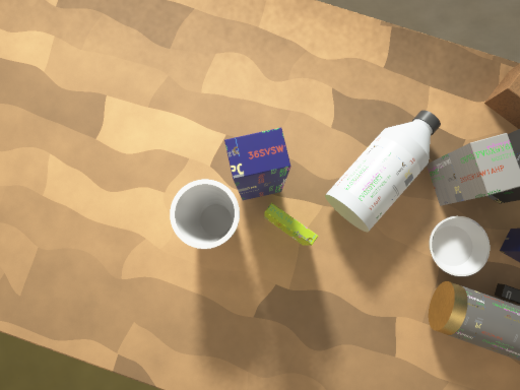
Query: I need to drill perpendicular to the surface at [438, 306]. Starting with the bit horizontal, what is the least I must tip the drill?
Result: Roughly 0°.
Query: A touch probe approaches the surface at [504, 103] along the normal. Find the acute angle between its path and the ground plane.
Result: Roughly 0°.
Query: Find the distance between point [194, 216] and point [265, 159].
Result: Roughly 6.7 inches.
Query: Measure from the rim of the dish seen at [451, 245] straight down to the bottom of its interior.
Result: Roughly 0.7 inches.
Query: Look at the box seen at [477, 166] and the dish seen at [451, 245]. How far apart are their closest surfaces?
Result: Roughly 0.6 inches.
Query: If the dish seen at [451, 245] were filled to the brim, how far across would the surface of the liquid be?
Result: Roughly 2.6 inches.
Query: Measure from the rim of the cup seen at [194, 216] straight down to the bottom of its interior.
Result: Roughly 4.0 inches.
